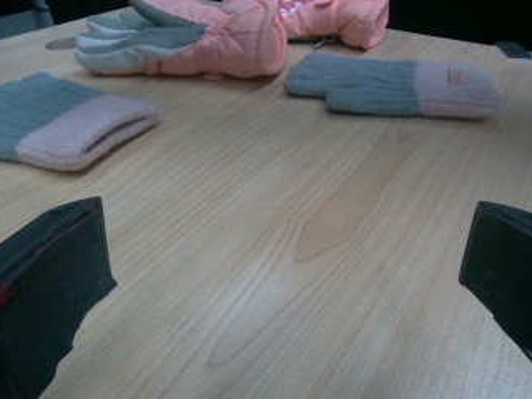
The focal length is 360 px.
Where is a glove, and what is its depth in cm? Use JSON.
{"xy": [364, 87], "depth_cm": 27.7}
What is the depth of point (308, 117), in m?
0.27
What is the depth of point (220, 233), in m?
0.18
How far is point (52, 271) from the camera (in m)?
0.07
